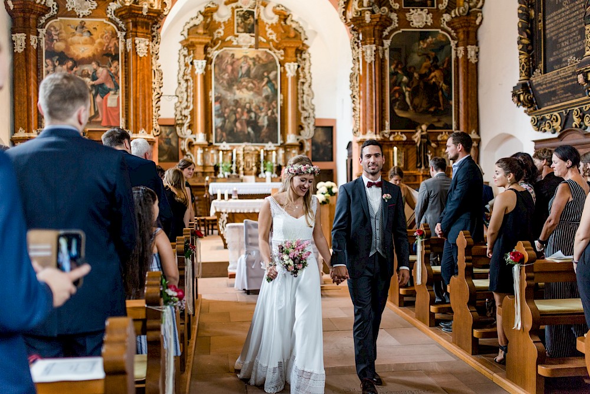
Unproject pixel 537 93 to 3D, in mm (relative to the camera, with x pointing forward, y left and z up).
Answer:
(10062, -4426, 1887)

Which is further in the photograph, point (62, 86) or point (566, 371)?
point (566, 371)

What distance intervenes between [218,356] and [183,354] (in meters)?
0.74

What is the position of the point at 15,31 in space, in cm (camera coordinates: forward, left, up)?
(1179, 598, 355)

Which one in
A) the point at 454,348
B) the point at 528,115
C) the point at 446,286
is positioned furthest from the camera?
the point at 528,115

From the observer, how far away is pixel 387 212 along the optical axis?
4410 millimetres

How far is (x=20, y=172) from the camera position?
2213 millimetres

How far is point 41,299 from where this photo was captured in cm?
138

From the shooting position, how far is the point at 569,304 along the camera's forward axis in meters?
4.46

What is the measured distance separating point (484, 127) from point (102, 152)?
11.5m

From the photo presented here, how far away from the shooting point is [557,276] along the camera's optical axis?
430cm

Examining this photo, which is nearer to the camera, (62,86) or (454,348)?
(62,86)

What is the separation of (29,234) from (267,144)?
16914 mm

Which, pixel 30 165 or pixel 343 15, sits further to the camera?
pixel 343 15

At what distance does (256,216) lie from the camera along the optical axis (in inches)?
471

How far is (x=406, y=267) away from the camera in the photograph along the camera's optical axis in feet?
14.4

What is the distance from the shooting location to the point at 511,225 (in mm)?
4758

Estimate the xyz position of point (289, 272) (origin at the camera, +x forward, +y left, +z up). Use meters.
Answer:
(4.31, 0.04, -0.59)

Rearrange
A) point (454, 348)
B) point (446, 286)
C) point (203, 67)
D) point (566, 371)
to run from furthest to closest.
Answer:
point (203, 67)
point (446, 286)
point (454, 348)
point (566, 371)

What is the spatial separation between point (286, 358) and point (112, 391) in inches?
117

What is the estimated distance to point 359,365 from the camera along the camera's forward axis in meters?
4.25

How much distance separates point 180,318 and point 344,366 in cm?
154

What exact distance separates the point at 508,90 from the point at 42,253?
456 inches
